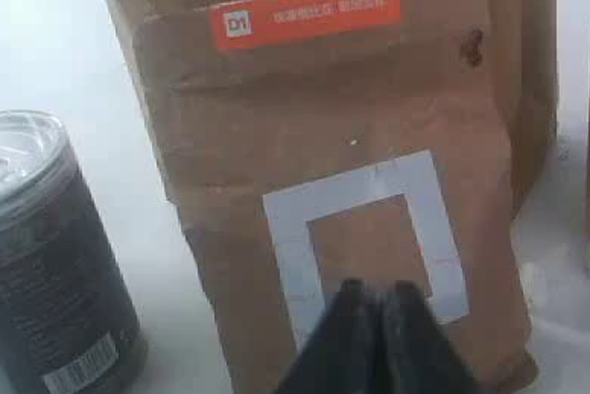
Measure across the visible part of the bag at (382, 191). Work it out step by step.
Real size ≈ 12.2 cm
Endpoints: (182, 224), (508, 172)
Size in the image = sqrt((508 - 182)^2 + (224 - 172)^2) = 330 px
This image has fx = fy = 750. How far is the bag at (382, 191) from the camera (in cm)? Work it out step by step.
Depth = focal length * real size / size in the image = 750 * 12.2 / 330 = 27.7 cm
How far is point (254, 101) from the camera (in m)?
0.259
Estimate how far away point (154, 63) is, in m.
0.251
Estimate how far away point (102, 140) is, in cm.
55.9
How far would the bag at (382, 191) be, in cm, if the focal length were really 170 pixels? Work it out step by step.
Depth = focal length * real size / size in the image = 170 * 12.2 / 330 = 6.3 cm
